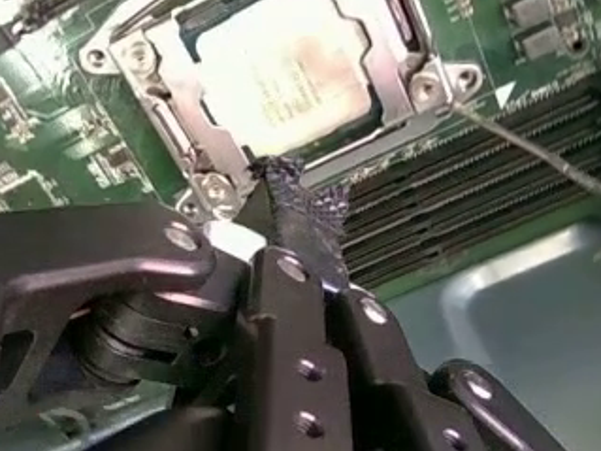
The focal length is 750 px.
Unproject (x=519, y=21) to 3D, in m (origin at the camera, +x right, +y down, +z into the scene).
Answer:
(0.060, -0.056, 0.217)

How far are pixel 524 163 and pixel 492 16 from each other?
0.048m

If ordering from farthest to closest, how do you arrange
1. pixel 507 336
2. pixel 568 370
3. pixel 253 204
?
pixel 507 336 → pixel 568 370 → pixel 253 204

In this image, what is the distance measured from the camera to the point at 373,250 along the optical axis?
25.2 cm

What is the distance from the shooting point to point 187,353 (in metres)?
0.110

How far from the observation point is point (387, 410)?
0.099 meters

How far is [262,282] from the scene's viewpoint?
11.1 centimetres

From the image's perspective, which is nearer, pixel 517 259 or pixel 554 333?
pixel 554 333

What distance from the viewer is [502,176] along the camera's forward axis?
245 mm

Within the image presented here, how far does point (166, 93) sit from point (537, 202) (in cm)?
12.3

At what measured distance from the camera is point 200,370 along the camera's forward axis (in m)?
0.111

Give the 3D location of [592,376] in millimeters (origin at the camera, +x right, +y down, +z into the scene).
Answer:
(78, 40, 205)

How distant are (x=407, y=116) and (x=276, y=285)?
0.417 ft

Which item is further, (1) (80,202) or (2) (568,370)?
(1) (80,202)

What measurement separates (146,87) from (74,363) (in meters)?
0.130

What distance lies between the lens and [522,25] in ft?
0.713

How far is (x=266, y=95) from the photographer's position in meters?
0.218
